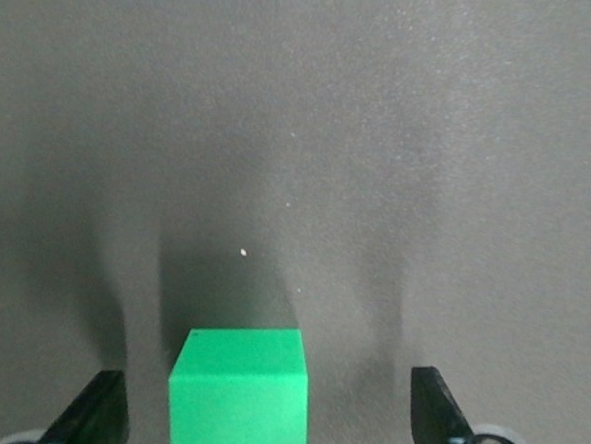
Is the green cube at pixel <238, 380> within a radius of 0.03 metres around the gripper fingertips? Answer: No.
